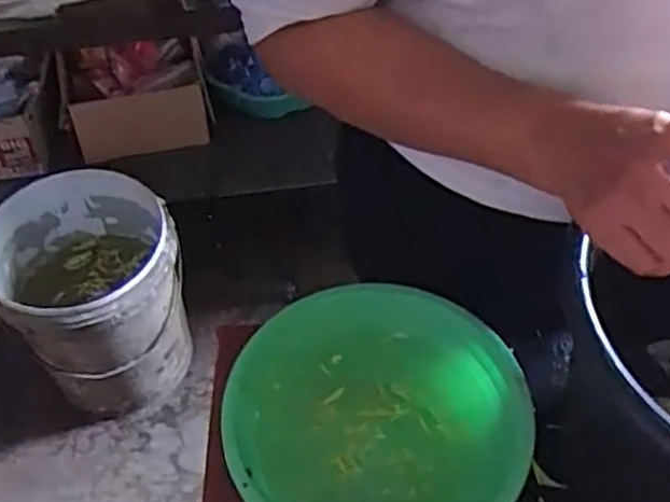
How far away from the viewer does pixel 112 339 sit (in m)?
1.20

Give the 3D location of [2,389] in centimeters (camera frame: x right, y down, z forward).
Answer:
(-65.6, 27.3, 149.9)

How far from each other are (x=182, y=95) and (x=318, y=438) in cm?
85.2

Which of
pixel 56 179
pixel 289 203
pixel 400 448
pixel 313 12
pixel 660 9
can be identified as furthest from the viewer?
pixel 289 203

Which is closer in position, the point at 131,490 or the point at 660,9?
the point at 660,9

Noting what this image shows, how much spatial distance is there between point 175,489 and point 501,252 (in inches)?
29.46

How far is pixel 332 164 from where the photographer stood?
4.722 feet

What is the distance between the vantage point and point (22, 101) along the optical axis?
53.58 inches

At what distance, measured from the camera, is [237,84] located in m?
1.44

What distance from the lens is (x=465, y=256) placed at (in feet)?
4.97

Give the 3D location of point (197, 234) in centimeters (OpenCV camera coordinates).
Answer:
(-27.0, -3.3, 150.4)

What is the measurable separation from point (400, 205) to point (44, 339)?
669 millimetres

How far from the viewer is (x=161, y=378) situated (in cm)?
137.1

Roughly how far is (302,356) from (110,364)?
27.46 inches

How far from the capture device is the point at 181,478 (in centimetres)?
135.3

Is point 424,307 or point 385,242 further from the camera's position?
point 385,242

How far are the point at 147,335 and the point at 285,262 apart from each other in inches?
14.78

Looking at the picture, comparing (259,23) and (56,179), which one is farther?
(56,179)

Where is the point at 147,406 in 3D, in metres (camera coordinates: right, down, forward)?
(-0.344, 0.285, 1.395)

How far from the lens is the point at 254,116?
1.42 meters

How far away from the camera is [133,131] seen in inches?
54.17

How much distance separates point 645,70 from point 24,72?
117.2cm

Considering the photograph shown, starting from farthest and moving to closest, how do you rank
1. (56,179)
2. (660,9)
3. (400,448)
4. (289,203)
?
1. (289,203)
2. (56,179)
3. (400,448)
4. (660,9)
